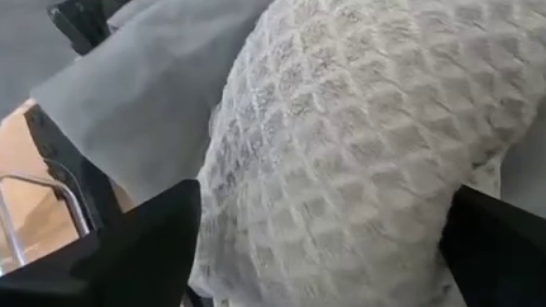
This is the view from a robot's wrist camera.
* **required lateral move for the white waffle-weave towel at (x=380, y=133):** right
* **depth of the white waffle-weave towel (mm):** 87
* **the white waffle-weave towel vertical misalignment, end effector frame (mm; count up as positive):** +24
